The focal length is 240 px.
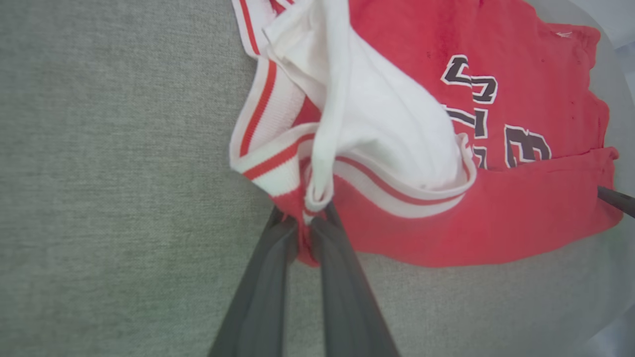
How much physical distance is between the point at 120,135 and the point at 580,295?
40.8 cm

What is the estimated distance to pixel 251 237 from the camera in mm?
125

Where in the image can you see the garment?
(446, 228)

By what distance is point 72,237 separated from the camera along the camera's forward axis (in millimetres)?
99

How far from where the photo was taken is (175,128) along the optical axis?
0.393 ft

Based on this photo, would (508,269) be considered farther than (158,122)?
Yes

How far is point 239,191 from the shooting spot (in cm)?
12.6

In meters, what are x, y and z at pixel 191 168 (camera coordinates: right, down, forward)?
(-0.061, -0.001, 0.120)

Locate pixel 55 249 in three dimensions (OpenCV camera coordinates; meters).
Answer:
(-0.110, 0.034, 0.097)

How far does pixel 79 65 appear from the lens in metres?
0.110

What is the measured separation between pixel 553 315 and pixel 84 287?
1.150ft

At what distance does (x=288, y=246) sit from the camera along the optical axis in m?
0.076

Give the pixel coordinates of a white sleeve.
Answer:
(392, 134)

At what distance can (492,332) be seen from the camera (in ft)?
0.591

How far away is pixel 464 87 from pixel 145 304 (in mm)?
237

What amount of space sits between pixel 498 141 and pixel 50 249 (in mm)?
285

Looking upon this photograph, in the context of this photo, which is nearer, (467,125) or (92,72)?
(92,72)

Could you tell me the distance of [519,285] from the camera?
0.194 metres

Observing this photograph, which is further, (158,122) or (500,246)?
(500,246)
